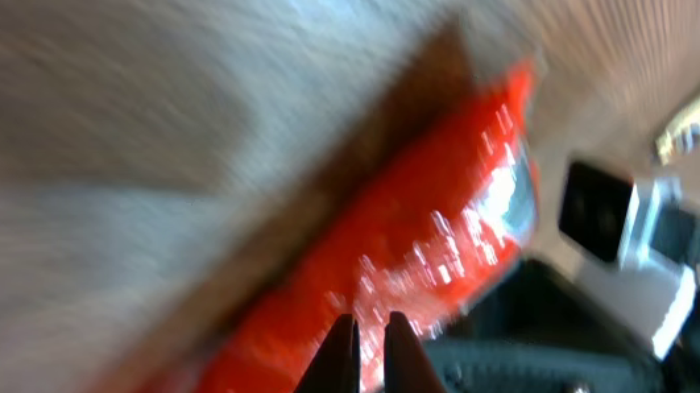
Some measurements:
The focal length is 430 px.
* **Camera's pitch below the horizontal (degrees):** 24
